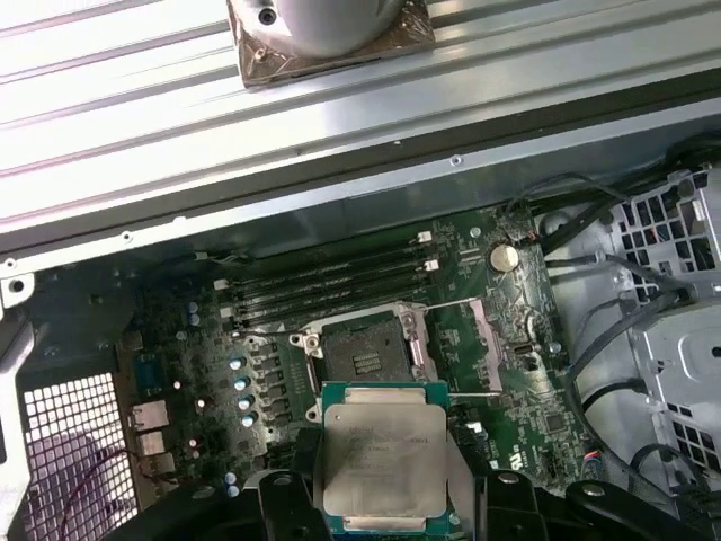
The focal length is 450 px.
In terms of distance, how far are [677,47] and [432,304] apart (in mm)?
288

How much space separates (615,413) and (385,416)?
25.7 cm

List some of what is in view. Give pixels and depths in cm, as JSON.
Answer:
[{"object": "cpu cover", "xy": [489, 347], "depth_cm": 31.5}]

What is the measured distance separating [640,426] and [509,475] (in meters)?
0.28

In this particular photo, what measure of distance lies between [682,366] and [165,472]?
0.33 meters

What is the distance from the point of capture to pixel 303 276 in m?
0.33

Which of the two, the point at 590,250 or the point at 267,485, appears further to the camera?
the point at 590,250

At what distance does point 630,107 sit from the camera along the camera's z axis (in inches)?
7.12

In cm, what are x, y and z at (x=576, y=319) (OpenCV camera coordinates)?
(16.5, 3.3, 33.6)

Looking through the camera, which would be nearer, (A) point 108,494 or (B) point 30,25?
(A) point 108,494

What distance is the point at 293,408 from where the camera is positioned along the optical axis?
32.2 cm

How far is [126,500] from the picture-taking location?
275mm

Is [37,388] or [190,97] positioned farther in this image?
[190,97]

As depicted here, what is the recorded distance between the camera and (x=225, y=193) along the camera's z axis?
182 millimetres

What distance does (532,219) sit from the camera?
329 millimetres

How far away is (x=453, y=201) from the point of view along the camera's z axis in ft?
0.95

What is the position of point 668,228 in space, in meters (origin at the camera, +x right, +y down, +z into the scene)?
(0.197, -0.030, 0.281)

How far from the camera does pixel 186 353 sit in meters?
0.33
